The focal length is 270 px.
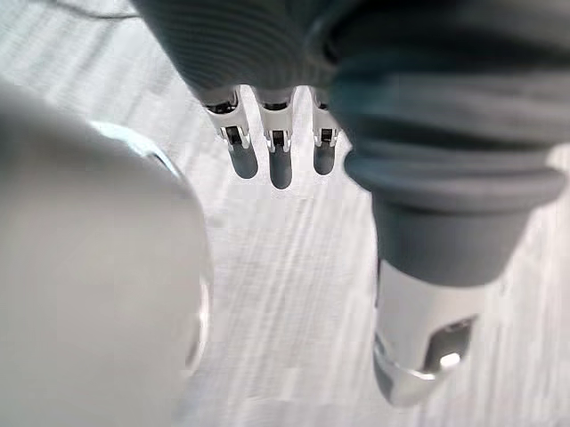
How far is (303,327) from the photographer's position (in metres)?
0.637

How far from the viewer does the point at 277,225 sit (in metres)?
0.630

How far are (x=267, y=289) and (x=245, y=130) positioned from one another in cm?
50.2

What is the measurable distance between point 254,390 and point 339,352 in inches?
9.20

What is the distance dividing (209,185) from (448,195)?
55.5 cm

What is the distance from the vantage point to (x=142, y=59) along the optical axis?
20.49 inches

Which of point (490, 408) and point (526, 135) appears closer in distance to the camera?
point (526, 135)

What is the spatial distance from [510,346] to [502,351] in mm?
74

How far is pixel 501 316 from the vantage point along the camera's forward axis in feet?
3.621

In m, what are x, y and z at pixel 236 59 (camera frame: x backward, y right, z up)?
(-0.067, -0.014, 0.041)

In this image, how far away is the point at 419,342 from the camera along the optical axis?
6.8 cm

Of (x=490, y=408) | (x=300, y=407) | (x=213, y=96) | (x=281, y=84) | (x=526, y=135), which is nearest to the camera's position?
(x=526, y=135)

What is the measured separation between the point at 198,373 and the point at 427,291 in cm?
56.7

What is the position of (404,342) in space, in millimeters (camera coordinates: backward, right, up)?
(-72, 30, -32)

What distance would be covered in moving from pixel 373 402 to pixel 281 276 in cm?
44.3

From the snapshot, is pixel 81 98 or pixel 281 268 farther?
pixel 281 268

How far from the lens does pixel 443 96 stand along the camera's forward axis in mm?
48

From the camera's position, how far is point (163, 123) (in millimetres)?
529

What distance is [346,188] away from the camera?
748 millimetres

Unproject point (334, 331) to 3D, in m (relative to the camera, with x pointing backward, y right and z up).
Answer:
(-0.680, 0.107, -0.278)

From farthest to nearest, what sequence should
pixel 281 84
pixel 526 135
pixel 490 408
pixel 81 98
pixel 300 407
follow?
pixel 490 408 > pixel 300 407 > pixel 81 98 > pixel 281 84 > pixel 526 135

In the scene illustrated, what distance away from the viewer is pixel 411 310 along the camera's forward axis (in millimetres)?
68

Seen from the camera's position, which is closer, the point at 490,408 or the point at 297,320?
the point at 297,320
